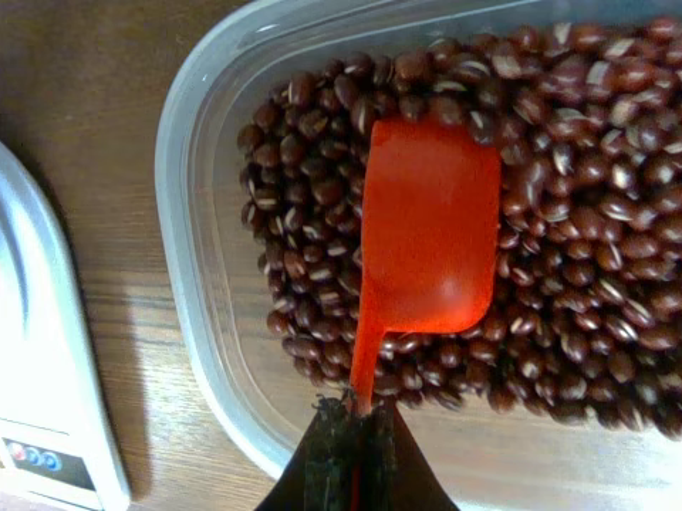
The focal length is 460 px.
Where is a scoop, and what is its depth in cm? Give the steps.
Position in the image: (432, 175)
Endpoints: (363, 265), (493, 274)
Size in pixels = √((493 - 363)² + (274 - 265)²) = 130 px
True size ≈ 3.0 cm
Distance = focal length × true size / size in pixels = 460 × 3.0 / 130 = 10.6 cm
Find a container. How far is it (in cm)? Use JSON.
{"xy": [515, 462], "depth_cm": 17.4}
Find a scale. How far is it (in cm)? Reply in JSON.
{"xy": [12, 420], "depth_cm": 24.7}
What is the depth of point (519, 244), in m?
0.111
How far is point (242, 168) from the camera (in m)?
0.119
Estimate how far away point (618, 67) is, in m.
0.096
